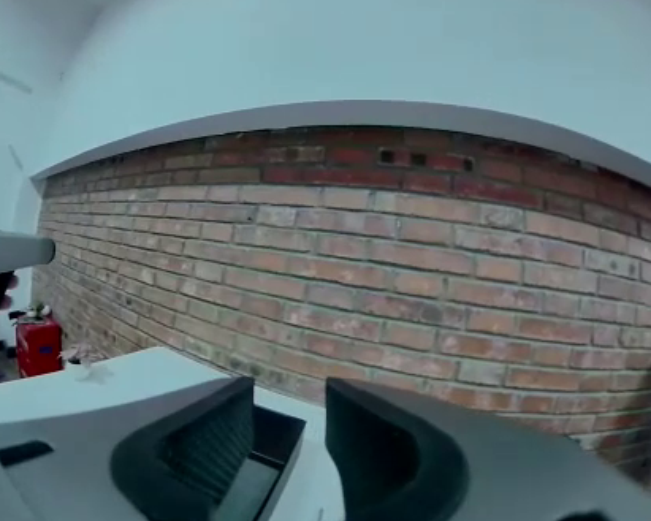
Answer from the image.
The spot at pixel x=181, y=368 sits 53.9 cm from the camera.
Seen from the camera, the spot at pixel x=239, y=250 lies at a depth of 60.2 cm.
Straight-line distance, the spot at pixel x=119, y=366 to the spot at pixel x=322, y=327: 52.4 cm.
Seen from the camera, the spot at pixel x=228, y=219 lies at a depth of 61.8 cm.
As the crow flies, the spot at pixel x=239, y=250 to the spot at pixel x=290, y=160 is 27.3 cm.
